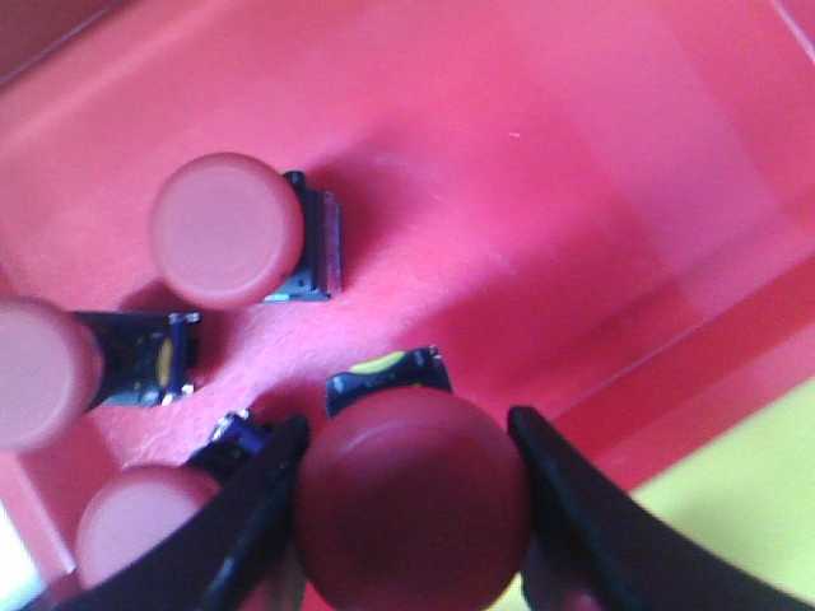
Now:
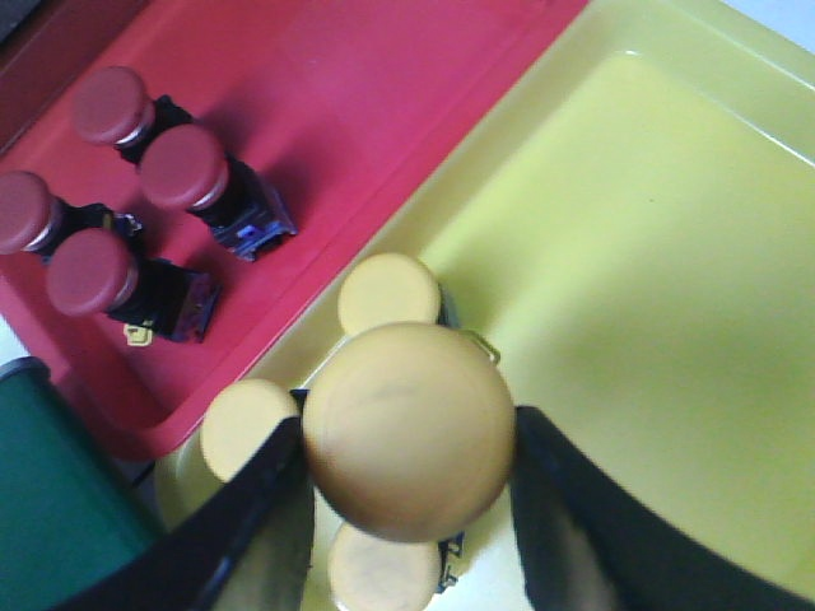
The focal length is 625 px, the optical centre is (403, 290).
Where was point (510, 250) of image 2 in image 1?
[746, 533]
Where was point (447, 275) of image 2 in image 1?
hidden
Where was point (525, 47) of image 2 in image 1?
out of view
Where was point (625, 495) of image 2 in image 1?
on the gripper
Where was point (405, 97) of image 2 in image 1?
[654, 246]
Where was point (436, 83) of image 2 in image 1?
[707, 240]
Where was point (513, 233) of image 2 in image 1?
[758, 511]
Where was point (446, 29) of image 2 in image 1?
[745, 157]
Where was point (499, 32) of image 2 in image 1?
out of view
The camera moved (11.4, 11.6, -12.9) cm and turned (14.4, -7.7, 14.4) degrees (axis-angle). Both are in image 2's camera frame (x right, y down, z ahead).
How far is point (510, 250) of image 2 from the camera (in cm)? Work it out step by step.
Match in image 1: (746, 533)
Lens distortion: small
Corrected for the turn = (746, 533) rotated by (-14.4, 7.7, -14.4) degrees = (1008, 640)
Shift in x = 1008 - 510 = 498 px
Pixels from centre = 1008 - 403 = 605 px
Depth = (focal length * move right - pixels from centre * move ahead) / shift = (625 * 11.4 - 605 * (-12.9)) / 498 = (7125 - (-7804.5)) / 498 = 14929.5 / 498 = 30.0 cm
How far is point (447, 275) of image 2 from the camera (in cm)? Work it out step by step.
Match in image 1: hidden, so can't triangulate
Depth by eye ~ 30.7 cm
